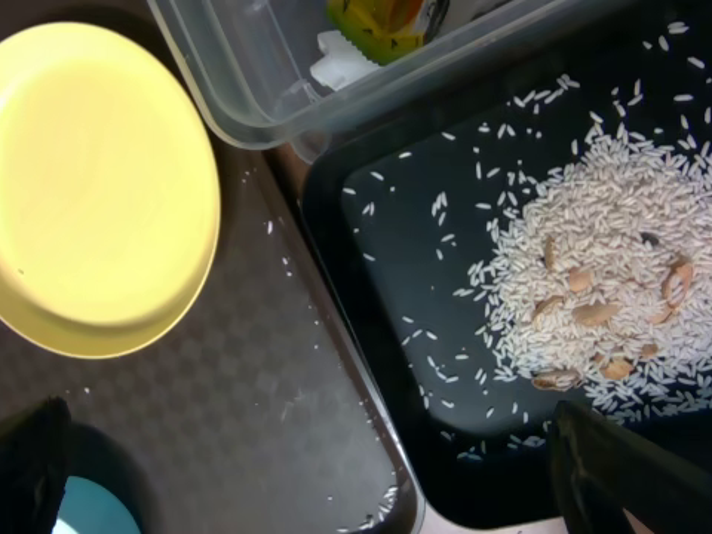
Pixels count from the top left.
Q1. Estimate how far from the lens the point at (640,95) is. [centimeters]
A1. 22.0 centimeters

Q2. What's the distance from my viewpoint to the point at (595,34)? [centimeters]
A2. 21.8 centimeters

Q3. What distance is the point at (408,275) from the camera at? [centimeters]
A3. 24.9 centimeters

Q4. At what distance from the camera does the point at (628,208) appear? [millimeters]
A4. 227 millimeters

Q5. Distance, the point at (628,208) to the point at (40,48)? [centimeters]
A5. 31.3 centimeters

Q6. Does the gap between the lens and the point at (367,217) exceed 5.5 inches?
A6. Yes

